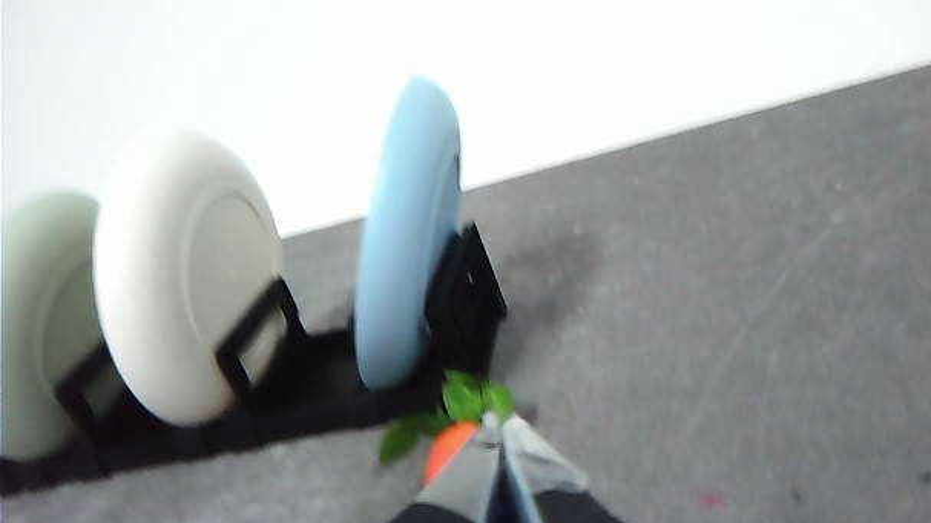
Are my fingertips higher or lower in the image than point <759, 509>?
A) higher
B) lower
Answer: A
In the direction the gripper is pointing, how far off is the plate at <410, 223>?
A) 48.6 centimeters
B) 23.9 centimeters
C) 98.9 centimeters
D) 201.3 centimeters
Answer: B
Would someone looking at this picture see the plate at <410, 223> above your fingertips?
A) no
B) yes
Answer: B
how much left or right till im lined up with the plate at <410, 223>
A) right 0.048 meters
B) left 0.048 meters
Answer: B
